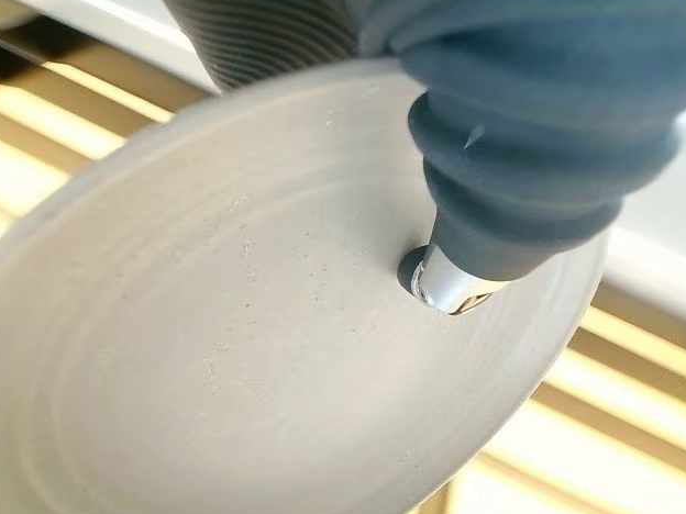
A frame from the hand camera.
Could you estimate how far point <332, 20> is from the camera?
Approximately 15.2 centimetres
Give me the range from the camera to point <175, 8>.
Approximately 18.5 centimetres
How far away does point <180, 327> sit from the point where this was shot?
Approximately 9.9 centimetres
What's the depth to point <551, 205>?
Approximately 7.7 centimetres
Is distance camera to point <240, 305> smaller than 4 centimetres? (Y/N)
N
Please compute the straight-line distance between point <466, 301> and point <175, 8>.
Approximately 20.3 centimetres
